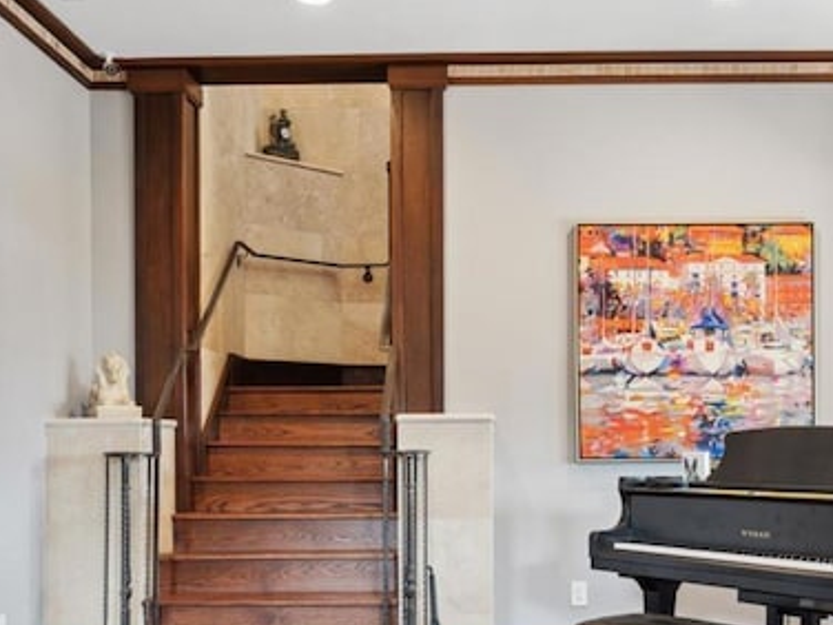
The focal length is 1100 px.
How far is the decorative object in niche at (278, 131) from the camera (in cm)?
812.9
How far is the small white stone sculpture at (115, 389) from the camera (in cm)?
521.5
